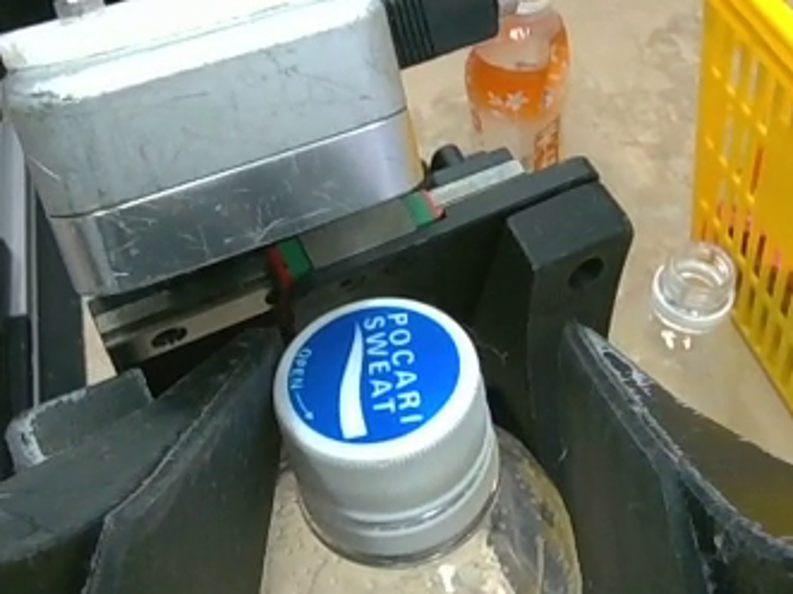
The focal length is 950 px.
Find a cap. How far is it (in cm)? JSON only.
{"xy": [384, 410], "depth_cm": 12.4}
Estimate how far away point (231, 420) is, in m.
0.11
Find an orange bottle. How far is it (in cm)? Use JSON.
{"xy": [516, 73], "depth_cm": 48.9}
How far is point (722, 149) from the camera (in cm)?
51.6
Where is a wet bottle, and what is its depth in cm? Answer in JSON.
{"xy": [420, 571], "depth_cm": 13.5}
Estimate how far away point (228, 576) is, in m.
0.11
